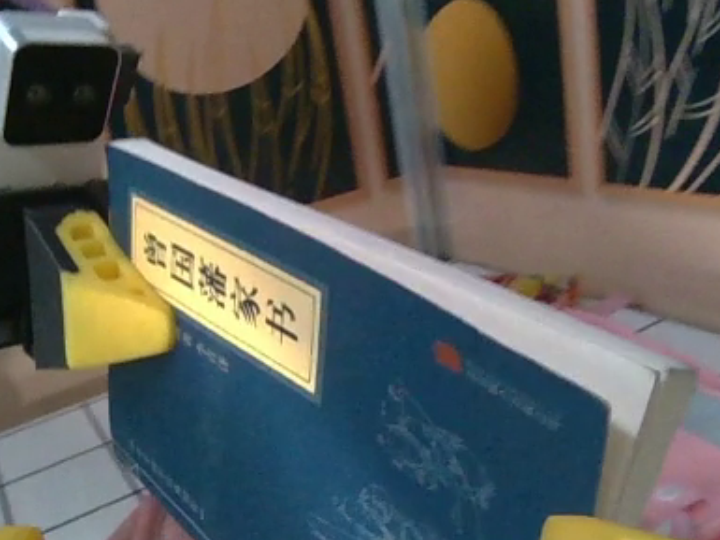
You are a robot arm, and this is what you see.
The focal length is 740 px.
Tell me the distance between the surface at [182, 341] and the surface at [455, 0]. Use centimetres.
76.2 centimetres.

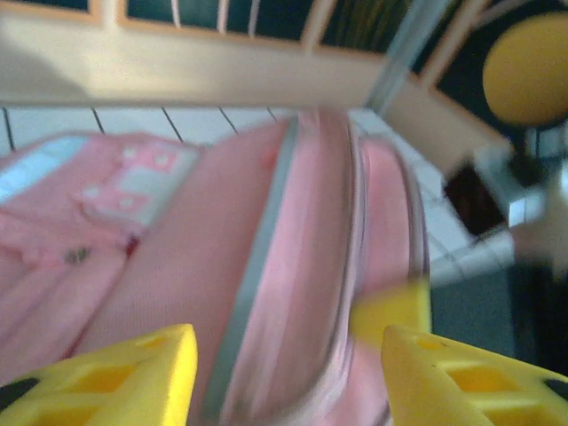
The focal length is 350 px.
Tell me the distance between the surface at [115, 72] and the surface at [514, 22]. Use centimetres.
68.9 centimetres.

